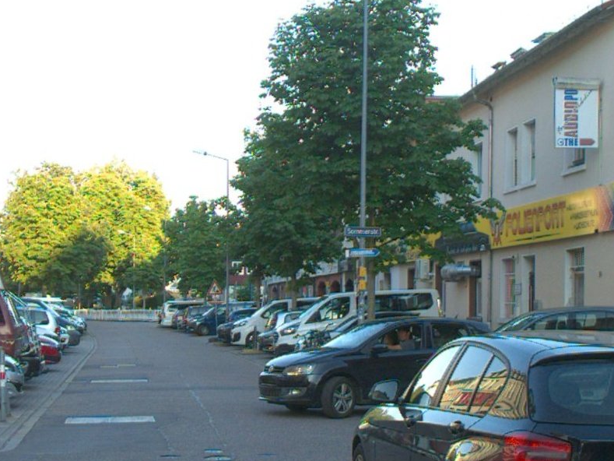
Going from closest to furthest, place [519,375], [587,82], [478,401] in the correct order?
[519,375], [478,401], [587,82]

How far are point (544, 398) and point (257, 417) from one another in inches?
485

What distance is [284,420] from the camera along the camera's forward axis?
17385mm

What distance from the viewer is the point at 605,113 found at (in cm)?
2957

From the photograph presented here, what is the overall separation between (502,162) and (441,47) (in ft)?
22.4

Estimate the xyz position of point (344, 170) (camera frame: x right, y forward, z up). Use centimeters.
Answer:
(88, 3016, 136)

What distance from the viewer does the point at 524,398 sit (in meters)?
6.03

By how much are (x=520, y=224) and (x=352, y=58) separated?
7236 millimetres

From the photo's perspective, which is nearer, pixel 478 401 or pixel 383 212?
pixel 478 401

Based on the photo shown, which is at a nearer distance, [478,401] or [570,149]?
[478,401]

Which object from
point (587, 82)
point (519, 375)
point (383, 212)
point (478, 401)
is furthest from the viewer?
point (383, 212)

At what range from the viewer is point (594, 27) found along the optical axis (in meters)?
30.5

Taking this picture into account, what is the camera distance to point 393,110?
30703mm

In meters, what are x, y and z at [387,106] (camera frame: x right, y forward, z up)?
(1.88, 30.21, 2.78)

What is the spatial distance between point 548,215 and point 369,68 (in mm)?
6537

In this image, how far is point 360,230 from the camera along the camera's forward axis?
28.4 m

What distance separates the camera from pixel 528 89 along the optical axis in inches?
1398

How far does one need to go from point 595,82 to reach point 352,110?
5545 millimetres

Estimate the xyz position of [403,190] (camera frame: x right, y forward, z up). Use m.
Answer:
(2.32, 30.98, 0.93)

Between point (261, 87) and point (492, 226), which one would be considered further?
point (492, 226)

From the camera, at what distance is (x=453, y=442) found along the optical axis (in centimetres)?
667

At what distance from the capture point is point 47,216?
77.2m

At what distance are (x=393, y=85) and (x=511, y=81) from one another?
8139 mm
